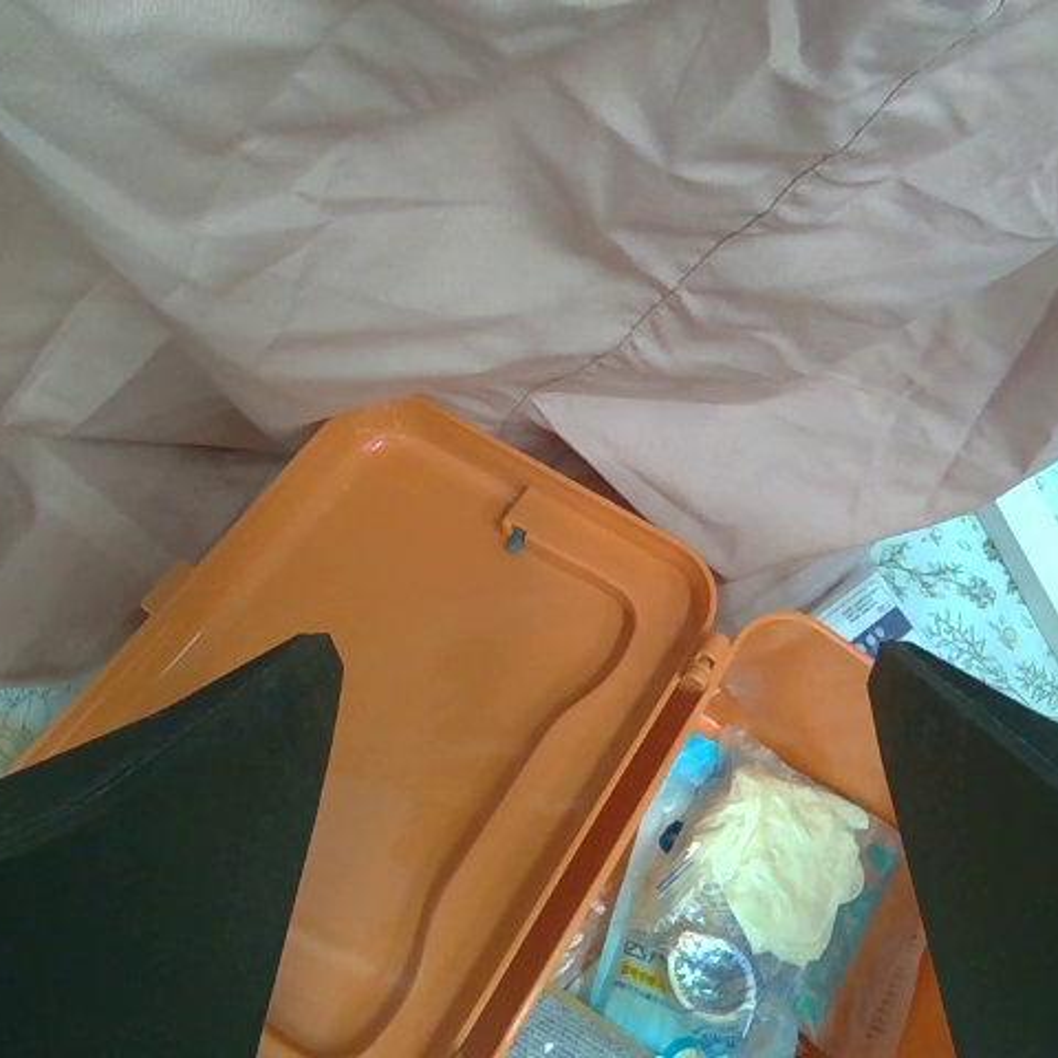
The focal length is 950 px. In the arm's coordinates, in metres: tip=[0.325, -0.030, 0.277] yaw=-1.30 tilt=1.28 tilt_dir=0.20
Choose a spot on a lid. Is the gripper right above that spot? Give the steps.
Lid: pixel (503, 596)
Going straight down, the gripper lands at: (475, 800)
Offset right in the picture ≈ 0.006 m
Offset up in the picture ≈ 0.073 m
Picture right, in the arm's axes = (cos(yaw), sin(yaw)) = (cos(-1.30), sin(-1.30)) = (0.267, -0.964)
Picture up, in the arm's axes = (-sin(yaw), cos(yaw)) = (0.964, 0.267)
Move = offset right × picture right + offset up × picture up = 0.006 × (0.267, -0.964) + 0.073 × (0.964, 0.267) = (0.072, 0.014) m
New position = tip + move = (0.325, -0.030) + (0.072, 0.014) = (0.397, -0.016) m
Length of the move = √(0.072² + 0.014²) = 0.073 m
Lined up (within 0.02 m)? 0.073 ≥ 0.02, so no
